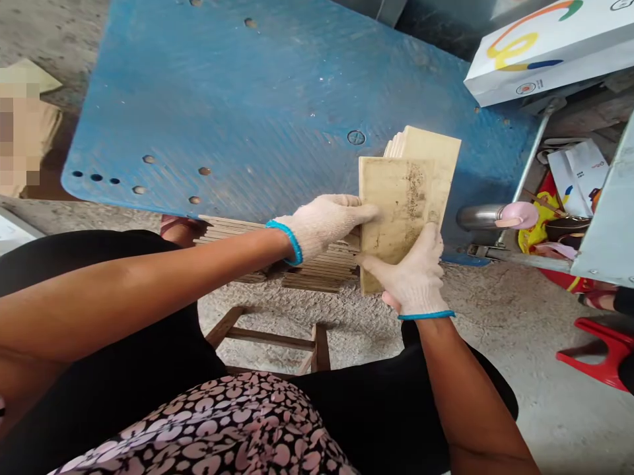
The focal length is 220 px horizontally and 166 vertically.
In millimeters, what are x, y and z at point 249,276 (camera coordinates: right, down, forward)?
(-116, 89, 420)

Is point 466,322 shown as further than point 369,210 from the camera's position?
Yes

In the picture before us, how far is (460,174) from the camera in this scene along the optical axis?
460mm

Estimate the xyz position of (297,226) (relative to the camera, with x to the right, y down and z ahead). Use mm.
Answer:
(-17, -13, 211)

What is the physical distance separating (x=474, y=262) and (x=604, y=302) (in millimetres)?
794

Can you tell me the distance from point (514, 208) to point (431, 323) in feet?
1.022

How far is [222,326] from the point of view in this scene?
0.552 metres

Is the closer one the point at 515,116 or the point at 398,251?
the point at 398,251

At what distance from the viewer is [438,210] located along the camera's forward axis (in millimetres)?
365

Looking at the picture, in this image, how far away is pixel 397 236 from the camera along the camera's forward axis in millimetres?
297

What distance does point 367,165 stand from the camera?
0.794 feet

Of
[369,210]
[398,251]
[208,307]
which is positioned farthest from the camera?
[208,307]

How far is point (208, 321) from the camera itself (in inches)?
26.69

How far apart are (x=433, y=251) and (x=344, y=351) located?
635 millimetres

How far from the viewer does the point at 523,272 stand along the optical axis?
72.7cm

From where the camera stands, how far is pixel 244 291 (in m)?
0.664

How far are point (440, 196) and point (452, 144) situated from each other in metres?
0.120

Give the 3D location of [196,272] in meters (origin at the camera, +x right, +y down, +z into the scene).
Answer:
(-0.090, 0.034, 0.188)

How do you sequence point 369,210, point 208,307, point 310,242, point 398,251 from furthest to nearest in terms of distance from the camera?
point 208,307 → point 398,251 → point 369,210 → point 310,242

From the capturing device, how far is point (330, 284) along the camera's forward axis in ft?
1.396

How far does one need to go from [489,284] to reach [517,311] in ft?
0.749

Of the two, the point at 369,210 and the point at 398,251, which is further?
the point at 398,251

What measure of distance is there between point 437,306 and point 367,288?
0.327ft
